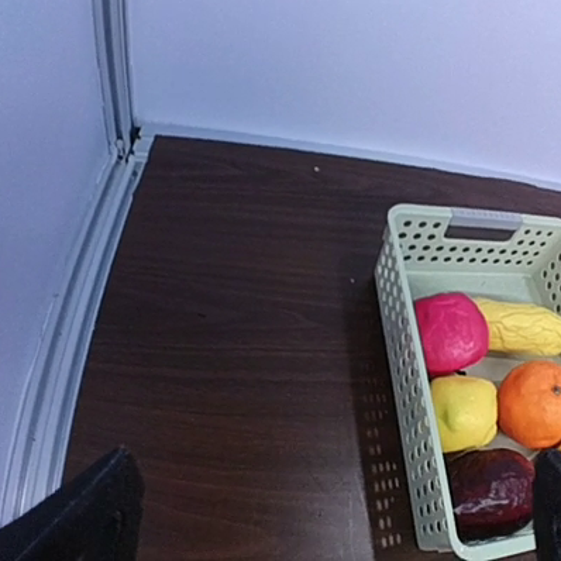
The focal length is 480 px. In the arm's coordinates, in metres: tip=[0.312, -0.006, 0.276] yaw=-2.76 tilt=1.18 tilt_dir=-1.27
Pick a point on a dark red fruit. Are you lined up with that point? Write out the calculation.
Dark red fruit: pixel (491, 482)
Where the gripper would land if it went straight down: (270, 559)
Error right in the image ≈ 0.145 m
Error up in the image ≈ 0.046 m
Image right, in the arm's axes = (cos(yaw), sin(yaw)) = (cos(-2.76), sin(-2.76)) = (-0.928, -0.372)
Image up, in the arm's axes = (-sin(yaw), cos(yaw)) = (0.372, -0.928)
Move = error right * image right + error up * image up = 0.145 * (-0.928, -0.372) + 0.046 * (0.372, -0.928) = (-0.117, -0.097) m
Goal = tip + move = (0.312, -0.006) + (-0.117, -0.097) = (0.195, -0.103) m
Distance to move = sqrt((-0.117)^2 + (-0.097)^2) = 0.152 m
Lined up (within 0.02 m)? 0.152 >= 0.02, so no
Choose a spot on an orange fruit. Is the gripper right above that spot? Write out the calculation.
Orange fruit: pixel (540, 395)
Where the gripper would land if it went straight down: (270, 559)
Error right in the image ≈ 0.200 m
Error up in the image ≈ 0.114 m
Image right, in the arm's axes = (cos(yaw), sin(yaw)) = (cos(-2.76), sin(-2.76)) = (-0.928, -0.372)
Image up, in the arm's axes = (-sin(yaw), cos(yaw)) = (0.372, -0.928)
Move = error right * image right + error up * image up = 0.200 * (-0.928, -0.372) + 0.114 * (0.372, -0.928) = (-0.143, -0.180) m
Goal = tip + move = (0.312, -0.006) + (-0.143, -0.180) = (0.169, -0.186) m
Distance to move = sqrt((-0.143)^2 + (-0.180)^2) = 0.230 m
Lined up (within 0.02 m)? 0.230 >= 0.02, so no
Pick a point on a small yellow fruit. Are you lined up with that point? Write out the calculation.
Small yellow fruit: pixel (465, 402)
Where the gripper would land if it went straight down: (270, 559)
Error right in the image ≈ 0.128 m
Error up in the image ≈ 0.105 m
Image right, in the arm's axes = (cos(yaw), sin(yaw)) = (cos(-2.76), sin(-2.76)) = (-0.928, -0.372)
Image up, in the arm's axes = (-sin(yaw), cos(yaw)) = (0.372, -0.928)
Move = error right * image right + error up * image up = 0.128 * (-0.928, -0.372) + 0.105 * (0.372, -0.928) = (-0.080, -0.145) m
Goal = tip + move = (0.312, -0.006) + (-0.080, -0.145) = (0.232, -0.151) m
Distance to move = sqrt((-0.080)^2 + (-0.145)^2) = 0.166 m
Lined up (within 0.02 m)? 0.166 >= 0.02, so no
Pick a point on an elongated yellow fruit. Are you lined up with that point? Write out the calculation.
Elongated yellow fruit: pixel (522, 327)
Where the gripper would land if it went straight down: (270, 559)
Error right in the image ≈ 0.211 m
Error up in the image ≈ 0.190 m
Image right, in the arm's axes = (cos(yaw), sin(yaw)) = (cos(-2.76), sin(-2.76)) = (-0.928, -0.372)
Image up, in the arm's axes = (-sin(yaw), cos(yaw)) = (0.372, -0.928)
Move = error right * image right + error up * image up = 0.211 * (-0.928, -0.372) + 0.190 * (0.372, -0.928) = (-0.125, -0.255) m
Goal = tip + move = (0.312, -0.006) + (-0.125, -0.255) = (0.187, -0.261) m
Distance to move = sqrt((-0.125)^2 + (-0.255)^2) = 0.284 m
Lined up (within 0.02 m)? 0.284 >= 0.02, so no
